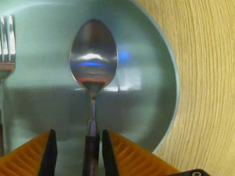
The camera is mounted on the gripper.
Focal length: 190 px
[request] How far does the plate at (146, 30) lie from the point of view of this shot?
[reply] It's about 14 cm away.
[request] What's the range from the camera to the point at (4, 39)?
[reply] 14 cm or so.
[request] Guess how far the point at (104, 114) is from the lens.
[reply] 17 cm.
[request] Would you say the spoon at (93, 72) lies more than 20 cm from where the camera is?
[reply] Nope.
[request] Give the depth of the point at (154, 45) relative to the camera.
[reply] Depth: 15 cm.
